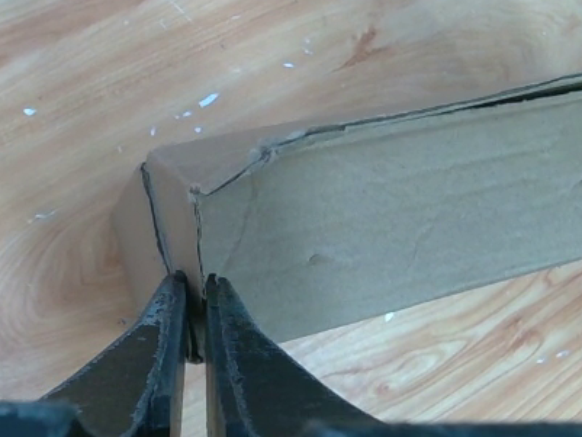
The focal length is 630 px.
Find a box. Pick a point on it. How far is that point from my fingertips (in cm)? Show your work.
Where the fingertips would meet: pixel (197, 290), depth: about 14.9 cm
Box: pixel (365, 214), depth: about 16.0 cm
Forward = object depth - fingertip depth = 16.0 - 14.9 = 1.1 cm
Right of the fingertips: about 4.3 cm
Down from the fingertips: about -1.8 cm
Total distance = sqrt(forward^2 + right^2 + down^2) = sqrt(1.1^2 + 4.3^2 + (-1.8)^2) = 4.8 cm
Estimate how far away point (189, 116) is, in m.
0.251
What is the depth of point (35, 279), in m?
0.231
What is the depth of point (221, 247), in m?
0.151
